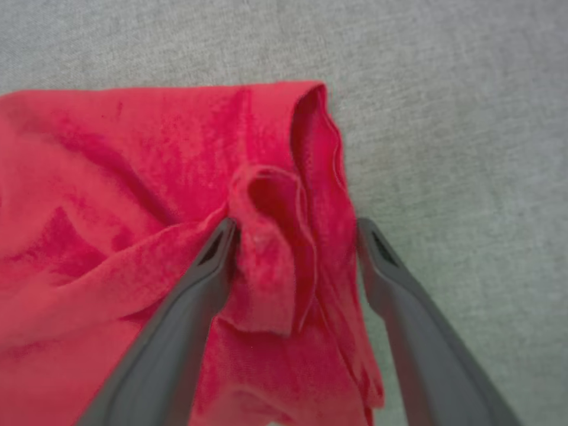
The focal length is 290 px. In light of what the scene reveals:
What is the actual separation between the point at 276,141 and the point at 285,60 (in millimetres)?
34

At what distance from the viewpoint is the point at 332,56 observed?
0.348 feet

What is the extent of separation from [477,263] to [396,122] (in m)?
0.057

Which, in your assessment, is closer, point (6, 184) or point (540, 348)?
point (540, 348)

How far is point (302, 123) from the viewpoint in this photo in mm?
105

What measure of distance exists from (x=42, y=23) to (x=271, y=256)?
0.487 ft

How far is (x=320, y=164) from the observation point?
0.105m

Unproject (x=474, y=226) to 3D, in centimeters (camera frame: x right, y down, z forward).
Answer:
(6.6, 0.5, 9.7)

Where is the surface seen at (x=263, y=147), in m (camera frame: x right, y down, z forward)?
(-0.007, -0.023, 0.102)

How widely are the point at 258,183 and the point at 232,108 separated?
31mm

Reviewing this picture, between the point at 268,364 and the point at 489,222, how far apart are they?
9.0 cm

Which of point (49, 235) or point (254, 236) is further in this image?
point (49, 235)

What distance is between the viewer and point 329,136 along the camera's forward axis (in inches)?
4.10

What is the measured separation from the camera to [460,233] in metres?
0.098

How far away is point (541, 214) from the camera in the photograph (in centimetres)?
9.4

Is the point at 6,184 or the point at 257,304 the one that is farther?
the point at 6,184

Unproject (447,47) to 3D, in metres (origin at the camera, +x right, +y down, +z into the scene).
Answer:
(0.059, -0.060, 0.100)

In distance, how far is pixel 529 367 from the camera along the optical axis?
95mm

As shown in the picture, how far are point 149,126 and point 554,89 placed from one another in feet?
0.479

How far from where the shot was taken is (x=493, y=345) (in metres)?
0.096

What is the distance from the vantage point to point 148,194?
11.0cm
